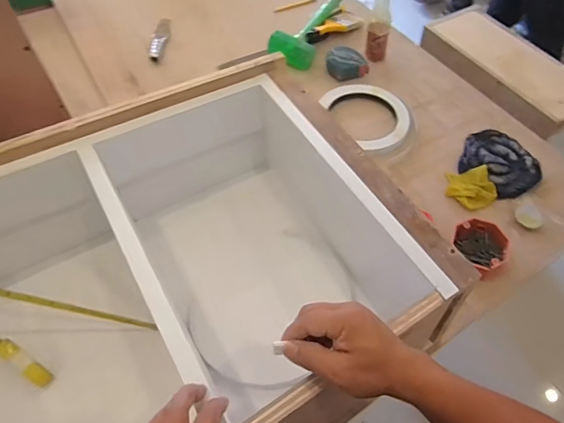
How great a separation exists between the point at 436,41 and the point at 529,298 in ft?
2.902

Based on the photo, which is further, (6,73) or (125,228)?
(6,73)

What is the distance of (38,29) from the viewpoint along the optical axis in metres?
1.181

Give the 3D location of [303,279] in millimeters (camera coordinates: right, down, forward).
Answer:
(39, 111, 745)

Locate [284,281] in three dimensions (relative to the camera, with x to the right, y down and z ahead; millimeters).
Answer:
(9, 114, 756)

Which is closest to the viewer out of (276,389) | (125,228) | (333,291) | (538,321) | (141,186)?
(125,228)

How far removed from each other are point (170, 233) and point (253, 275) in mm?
185

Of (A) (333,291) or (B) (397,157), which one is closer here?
(A) (333,291)

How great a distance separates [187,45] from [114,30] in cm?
19.2

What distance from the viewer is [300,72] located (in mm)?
1084

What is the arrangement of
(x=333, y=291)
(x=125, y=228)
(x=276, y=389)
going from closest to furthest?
(x=125, y=228) < (x=276, y=389) < (x=333, y=291)

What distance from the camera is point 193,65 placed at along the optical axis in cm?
111.1

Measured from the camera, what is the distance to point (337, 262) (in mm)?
745

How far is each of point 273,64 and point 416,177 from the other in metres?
0.368

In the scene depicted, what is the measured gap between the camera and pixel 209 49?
3.768 ft

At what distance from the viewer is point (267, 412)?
0.441 metres

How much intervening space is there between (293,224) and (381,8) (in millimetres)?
608

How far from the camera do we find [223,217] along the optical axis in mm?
870

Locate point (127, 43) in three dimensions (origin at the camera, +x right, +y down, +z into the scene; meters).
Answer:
(-0.368, -0.413, 1.162)

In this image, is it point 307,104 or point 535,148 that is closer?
point 307,104

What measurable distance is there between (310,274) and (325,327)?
327mm

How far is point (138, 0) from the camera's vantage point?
1299 millimetres

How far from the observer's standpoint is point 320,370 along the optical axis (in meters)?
0.405
